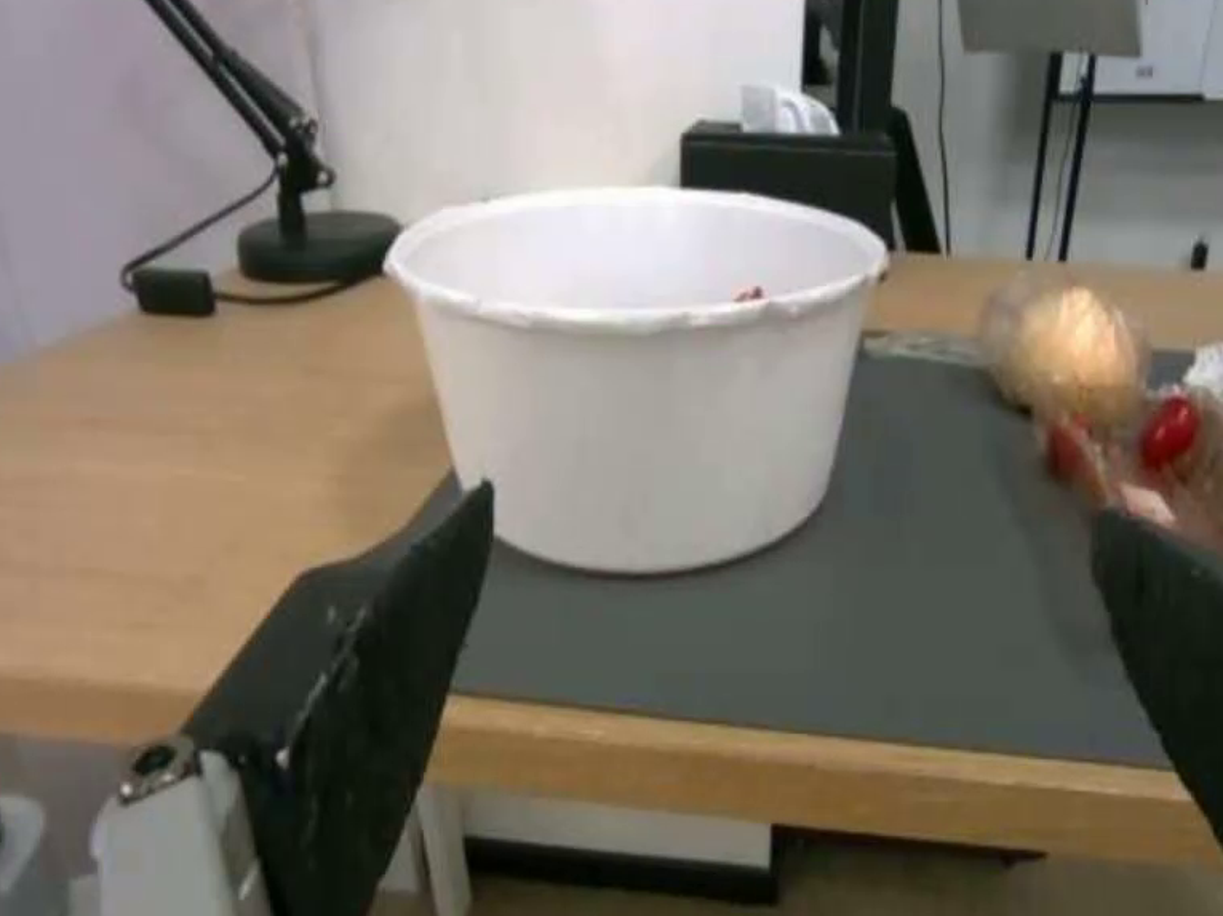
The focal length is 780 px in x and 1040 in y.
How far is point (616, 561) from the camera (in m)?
0.35
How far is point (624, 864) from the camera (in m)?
1.26
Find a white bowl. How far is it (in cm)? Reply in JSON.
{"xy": [648, 414], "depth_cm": 31.0}
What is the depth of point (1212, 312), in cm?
66.1
